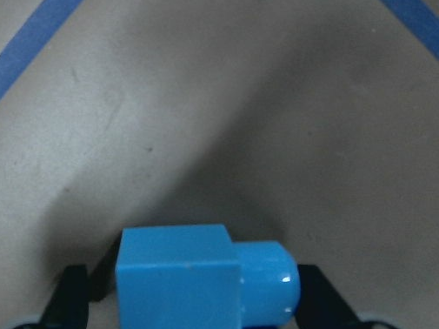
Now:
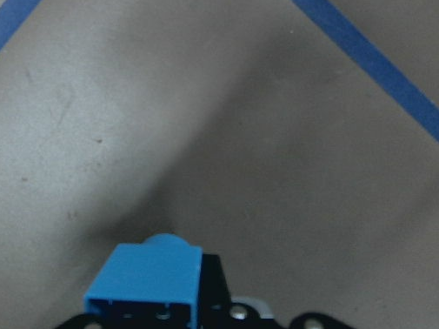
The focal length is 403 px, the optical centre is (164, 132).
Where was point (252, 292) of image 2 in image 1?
hidden
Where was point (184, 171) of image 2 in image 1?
[244, 185]
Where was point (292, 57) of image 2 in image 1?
[372, 59]
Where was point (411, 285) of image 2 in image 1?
out of view
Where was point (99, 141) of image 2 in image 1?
[150, 149]
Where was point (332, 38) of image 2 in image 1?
[419, 38]
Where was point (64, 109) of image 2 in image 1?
[113, 113]
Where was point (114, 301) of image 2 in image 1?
moved
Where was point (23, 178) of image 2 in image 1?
[65, 188]
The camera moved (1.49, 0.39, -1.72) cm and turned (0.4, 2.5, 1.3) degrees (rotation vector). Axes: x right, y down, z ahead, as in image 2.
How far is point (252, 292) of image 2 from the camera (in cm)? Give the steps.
Same point in image 1: hidden, so can't triangulate
Estimated depth ≈ 17.6 cm
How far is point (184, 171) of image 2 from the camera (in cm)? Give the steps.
Same point in image 1: (244, 185)
Lens distortion: small
Corrected for the turn = (244, 185) rotated by (-0.4, -2.5, -1.3) degrees = (227, 186)
Disparity in x = 227 - 184 = 43 px
Pixels from centre = 227 - 164 = 63 px
Depth = (focal length × move right - pixels from centre × move ahead) / disparity = (403 × 1.49 - 63 × (-1.72)) / 43 = (600.47 - (-108.36)) / 43 = 708.83 / 43 = 16.5 cm
